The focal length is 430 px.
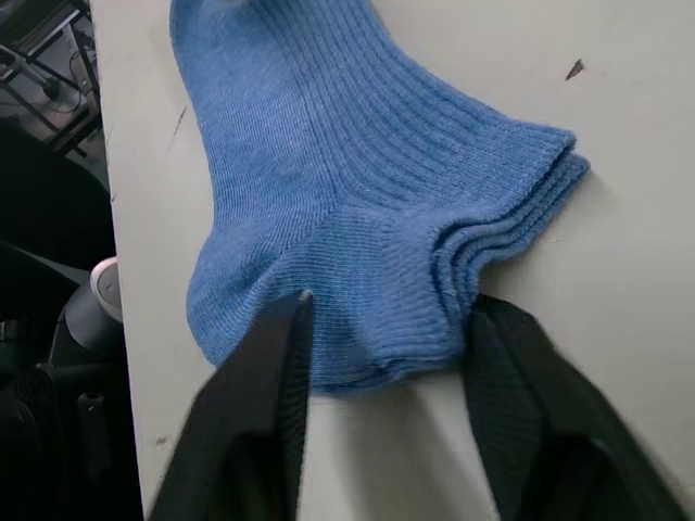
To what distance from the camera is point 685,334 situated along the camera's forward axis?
0.272 feet

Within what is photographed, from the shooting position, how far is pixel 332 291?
105 millimetres

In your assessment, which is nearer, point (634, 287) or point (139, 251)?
point (634, 287)

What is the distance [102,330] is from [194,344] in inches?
8.40

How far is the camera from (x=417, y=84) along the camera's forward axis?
4.90 inches

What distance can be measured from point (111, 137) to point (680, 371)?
0.238 meters

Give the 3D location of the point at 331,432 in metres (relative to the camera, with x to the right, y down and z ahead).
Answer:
(-0.004, 0.043, 0.106)

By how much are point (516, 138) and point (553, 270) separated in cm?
3.4

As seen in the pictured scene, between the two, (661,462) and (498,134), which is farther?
(498,134)

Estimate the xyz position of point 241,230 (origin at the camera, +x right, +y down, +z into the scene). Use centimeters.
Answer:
(-3.3, -0.9, 13.4)

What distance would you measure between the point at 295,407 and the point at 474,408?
0.119 ft

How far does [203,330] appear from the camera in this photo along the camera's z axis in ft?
0.405

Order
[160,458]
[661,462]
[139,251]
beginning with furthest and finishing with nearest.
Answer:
1. [139,251]
2. [160,458]
3. [661,462]

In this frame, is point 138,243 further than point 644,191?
Yes

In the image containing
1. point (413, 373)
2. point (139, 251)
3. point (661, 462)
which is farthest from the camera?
point (139, 251)

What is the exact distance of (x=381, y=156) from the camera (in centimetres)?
12.3

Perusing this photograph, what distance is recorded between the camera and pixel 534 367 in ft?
0.217

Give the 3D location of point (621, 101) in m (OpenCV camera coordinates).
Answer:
(0.069, -0.040, 0.105)

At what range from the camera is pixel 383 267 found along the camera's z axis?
9.7cm

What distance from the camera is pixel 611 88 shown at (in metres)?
0.107

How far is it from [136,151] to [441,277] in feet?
0.554

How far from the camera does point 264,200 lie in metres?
0.136

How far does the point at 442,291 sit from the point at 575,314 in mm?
31
